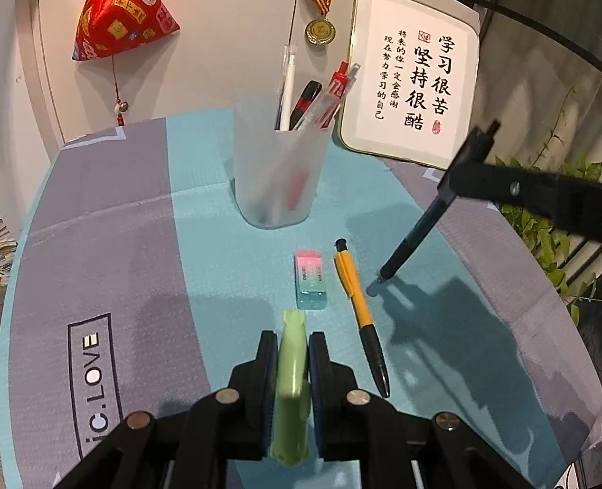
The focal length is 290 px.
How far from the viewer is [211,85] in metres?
0.534

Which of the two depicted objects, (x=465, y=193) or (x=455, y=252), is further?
(x=455, y=252)

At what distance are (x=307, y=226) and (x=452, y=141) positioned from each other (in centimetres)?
26.7

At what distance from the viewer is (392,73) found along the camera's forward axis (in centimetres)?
31.6

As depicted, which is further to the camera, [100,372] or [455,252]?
[455,252]

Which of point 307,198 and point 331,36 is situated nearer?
point 307,198

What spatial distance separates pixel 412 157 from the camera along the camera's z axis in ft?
1.196

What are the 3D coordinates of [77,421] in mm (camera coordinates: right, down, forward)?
(-143, 109, 117)

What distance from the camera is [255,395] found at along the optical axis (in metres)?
0.073

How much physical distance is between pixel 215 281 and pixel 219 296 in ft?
0.045

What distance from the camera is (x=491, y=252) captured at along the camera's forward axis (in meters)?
0.283

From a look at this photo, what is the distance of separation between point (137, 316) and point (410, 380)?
0.646ft

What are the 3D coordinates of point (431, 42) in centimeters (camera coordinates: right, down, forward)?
(17.7, -27.9, 29.5)

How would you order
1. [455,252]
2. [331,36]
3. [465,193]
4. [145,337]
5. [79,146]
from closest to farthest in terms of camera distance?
[465,193] < [145,337] < [455,252] < [79,146] < [331,36]

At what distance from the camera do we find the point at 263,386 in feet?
0.254

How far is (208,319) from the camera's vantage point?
0.186 meters

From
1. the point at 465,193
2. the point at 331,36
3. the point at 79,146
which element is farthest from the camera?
the point at 331,36

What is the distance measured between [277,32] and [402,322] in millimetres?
585

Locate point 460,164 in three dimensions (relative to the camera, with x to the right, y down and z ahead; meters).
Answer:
(0.080, -0.042, 0.128)

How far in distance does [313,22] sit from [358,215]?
482 mm

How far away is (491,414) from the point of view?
0.530 feet

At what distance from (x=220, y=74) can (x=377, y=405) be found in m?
0.635

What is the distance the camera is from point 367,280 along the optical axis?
0.230 meters
